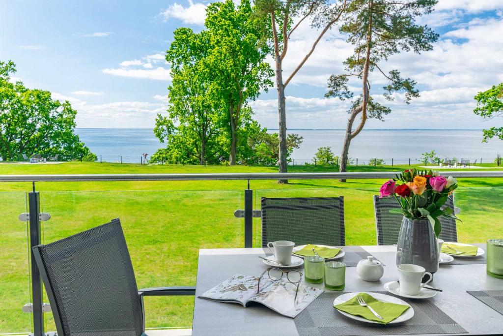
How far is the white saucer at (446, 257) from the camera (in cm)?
158.7
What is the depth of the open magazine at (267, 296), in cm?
124.9
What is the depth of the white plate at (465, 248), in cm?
168.0
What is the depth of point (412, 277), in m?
1.235
